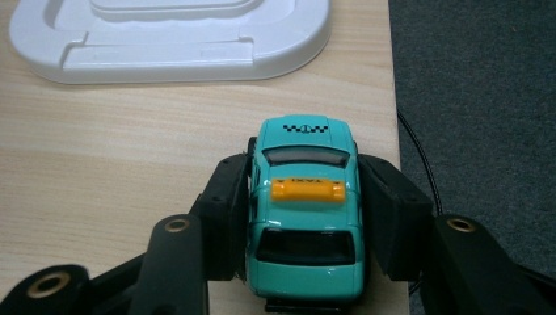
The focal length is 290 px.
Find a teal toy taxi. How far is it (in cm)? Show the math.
Location: (304, 217)
Edge pixels: (248, 208), (362, 208)
Size in the image = 362 - 248 = 114 px
Physical size ~ 3.1 cm
Distance from the camera = focal length * physical size / size in the image = 290 * 3.1 / 114 = 7.9 cm
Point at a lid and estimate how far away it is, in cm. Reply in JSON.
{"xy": [171, 45], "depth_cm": 13.8}
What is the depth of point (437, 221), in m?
0.065
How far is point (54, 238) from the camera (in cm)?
11.0
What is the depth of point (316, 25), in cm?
13.6
